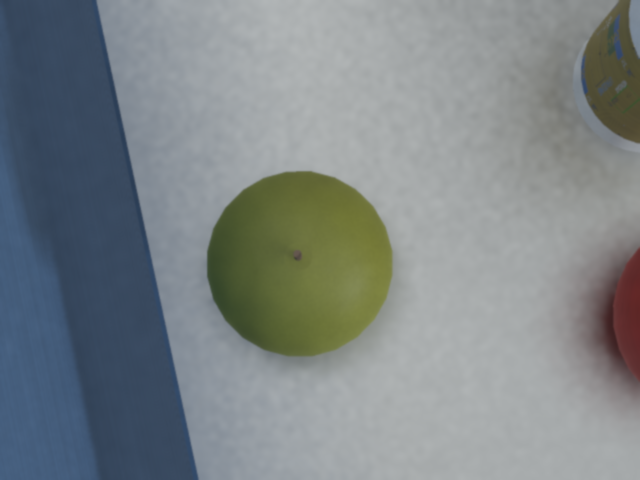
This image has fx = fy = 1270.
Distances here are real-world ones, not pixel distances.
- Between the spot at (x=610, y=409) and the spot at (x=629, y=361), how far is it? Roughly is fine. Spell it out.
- four centimetres
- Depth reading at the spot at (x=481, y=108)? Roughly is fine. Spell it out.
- forty-six centimetres
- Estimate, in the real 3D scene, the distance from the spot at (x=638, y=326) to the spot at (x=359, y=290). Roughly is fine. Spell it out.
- nine centimetres
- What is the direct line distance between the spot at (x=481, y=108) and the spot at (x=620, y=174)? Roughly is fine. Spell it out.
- six centimetres
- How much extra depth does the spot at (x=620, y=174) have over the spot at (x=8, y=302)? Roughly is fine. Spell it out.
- seven centimetres
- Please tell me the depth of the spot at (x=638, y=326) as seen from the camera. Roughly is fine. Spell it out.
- forty centimetres
